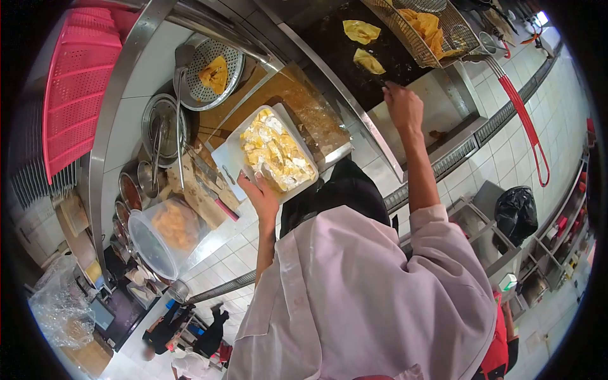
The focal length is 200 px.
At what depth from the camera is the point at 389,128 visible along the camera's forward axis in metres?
0.545

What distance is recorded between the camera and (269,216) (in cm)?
50.2

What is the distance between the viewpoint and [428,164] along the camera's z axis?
14.32 inches

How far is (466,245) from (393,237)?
0.515ft

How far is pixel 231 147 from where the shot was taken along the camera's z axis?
19.96 inches

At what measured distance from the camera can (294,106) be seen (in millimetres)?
501

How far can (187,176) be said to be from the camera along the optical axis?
0.640 meters

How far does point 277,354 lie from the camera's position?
0.173 metres

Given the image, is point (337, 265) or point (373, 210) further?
point (373, 210)

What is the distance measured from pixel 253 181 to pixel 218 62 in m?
0.369

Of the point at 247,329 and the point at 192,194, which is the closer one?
the point at 247,329

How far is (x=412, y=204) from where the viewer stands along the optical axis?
0.385 m

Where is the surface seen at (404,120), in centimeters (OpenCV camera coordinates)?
(22.4, -15.4, 37.4)

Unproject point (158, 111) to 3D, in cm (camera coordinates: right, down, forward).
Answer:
(-54.2, -29.2, 52.8)

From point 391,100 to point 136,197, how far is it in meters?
1.088

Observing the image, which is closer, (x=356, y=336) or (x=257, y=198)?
(x=356, y=336)

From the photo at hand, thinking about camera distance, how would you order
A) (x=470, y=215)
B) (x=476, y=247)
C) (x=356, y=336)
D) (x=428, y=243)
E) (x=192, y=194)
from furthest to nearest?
(x=470, y=215) → (x=476, y=247) → (x=192, y=194) → (x=428, y=243) → (x=356, y=336)

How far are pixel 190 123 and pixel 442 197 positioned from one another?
175.1 centimetres

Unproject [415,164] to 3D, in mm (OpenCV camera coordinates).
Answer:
(239, -55, 369)

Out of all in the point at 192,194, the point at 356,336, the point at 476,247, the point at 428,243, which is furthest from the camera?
the point at 476,247

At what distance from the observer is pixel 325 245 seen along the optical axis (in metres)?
0.290

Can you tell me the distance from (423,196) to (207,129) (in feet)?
2.154

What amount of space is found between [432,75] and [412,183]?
41.5 cm
